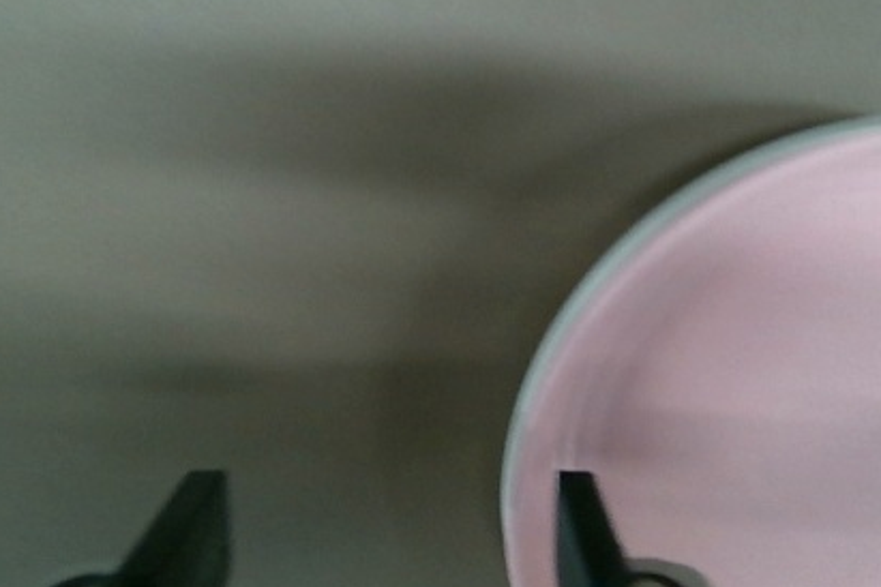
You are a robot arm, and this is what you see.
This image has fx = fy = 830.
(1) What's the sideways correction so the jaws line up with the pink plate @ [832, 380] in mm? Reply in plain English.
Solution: For the pink plate @ [832, 380]: 122 millimetres right.
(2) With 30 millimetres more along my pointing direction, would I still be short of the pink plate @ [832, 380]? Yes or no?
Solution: yes
